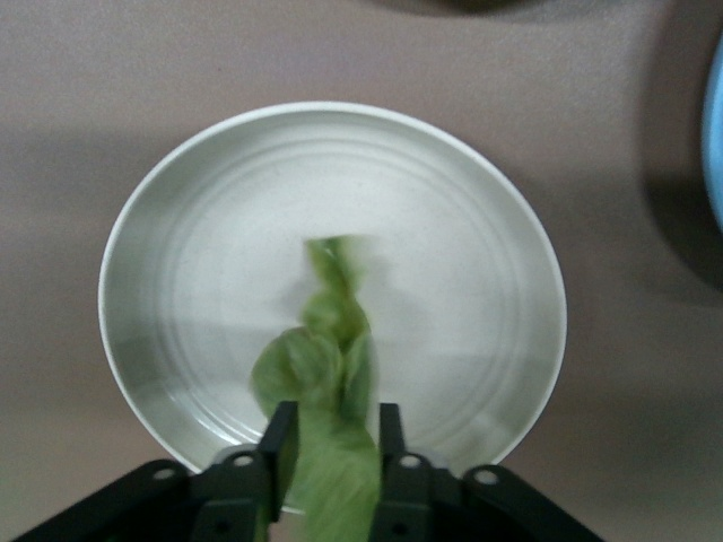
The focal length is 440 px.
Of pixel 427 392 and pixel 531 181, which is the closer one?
pixel 531 181

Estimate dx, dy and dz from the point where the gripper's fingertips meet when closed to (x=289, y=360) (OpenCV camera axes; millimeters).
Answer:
(-22, -26, 24)

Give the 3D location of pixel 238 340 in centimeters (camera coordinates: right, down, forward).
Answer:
(-6.0, 3.1, 21.0)

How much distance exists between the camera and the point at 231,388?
0.218 meters

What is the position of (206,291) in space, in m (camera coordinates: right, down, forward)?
(-0.073, 0.007, 0.200)

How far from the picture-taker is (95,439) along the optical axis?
0.242m

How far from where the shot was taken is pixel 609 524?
0.251 metres

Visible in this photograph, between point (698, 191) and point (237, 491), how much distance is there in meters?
0.204

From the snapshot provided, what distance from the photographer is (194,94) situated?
0.572 ft

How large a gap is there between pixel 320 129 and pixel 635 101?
12.3 cm

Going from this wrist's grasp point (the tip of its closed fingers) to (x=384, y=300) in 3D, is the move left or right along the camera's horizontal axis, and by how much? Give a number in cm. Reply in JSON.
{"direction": "right", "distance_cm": 1.9}

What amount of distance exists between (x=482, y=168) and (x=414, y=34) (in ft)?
0.188

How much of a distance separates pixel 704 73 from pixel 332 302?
168mm

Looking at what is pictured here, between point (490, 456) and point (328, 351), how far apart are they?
0.298 feet

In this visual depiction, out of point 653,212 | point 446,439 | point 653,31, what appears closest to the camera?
point 653,31

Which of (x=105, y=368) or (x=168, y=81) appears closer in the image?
(x=168, y=81)

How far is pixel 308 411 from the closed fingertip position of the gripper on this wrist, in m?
0.018

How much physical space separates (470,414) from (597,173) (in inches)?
4.76

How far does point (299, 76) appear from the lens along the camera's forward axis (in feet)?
0.559

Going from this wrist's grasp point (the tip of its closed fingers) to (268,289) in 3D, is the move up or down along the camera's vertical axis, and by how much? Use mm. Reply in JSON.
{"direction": "up", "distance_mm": 56}

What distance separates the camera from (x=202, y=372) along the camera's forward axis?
21.3cm

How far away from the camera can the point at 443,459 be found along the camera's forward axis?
18.6 centimetres

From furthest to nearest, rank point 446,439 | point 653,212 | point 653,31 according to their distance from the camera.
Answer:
point 446,439, point 653,212, point 653,31

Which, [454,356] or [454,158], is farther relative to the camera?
[454,356]

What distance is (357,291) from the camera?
197 millimetres

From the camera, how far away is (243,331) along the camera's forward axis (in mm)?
208

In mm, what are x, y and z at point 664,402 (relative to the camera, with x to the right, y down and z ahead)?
(151, 64, 219)
